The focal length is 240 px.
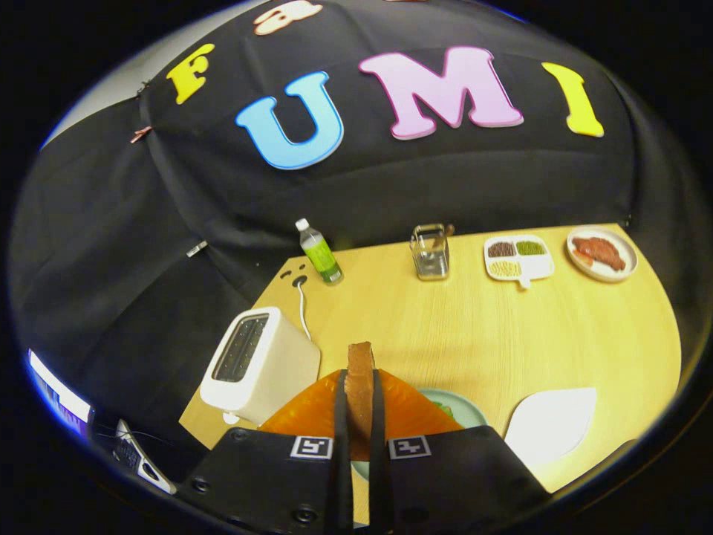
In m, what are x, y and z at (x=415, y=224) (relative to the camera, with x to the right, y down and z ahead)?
(0.169, -0.142, 0.676)

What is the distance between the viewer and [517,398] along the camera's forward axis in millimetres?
234

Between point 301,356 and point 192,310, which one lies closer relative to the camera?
point 301,356

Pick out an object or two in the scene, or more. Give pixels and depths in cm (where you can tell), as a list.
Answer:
- pale green plate (463, 406): 24.7 cm
- wooden table (514, 335): 32.3 cm
- white toaster (258, 363): 26.8 cm
- white tray (551, 425)
- orange sheet (310, 412): 8.5 cm
- green bottle (320, 253): 59.0 cm

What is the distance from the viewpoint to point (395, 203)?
65.0 cm

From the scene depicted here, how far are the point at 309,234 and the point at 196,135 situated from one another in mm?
672

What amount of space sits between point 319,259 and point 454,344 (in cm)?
38.6

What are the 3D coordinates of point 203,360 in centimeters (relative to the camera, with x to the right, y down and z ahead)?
(-64.0, 43.0, 79.7)

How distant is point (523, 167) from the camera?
0.459 meters

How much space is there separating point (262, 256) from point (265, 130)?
22.52 inches

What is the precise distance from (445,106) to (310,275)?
65.1 cm

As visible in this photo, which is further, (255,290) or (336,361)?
(255,290)

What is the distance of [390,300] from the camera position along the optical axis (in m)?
0.508

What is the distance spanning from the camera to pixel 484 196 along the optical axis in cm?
55.2

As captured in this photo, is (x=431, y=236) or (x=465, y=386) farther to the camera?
(x=431, y=236)

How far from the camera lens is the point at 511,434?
0.189 meters

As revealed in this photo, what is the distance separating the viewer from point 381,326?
45.7cm

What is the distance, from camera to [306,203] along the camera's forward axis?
2.388 ft
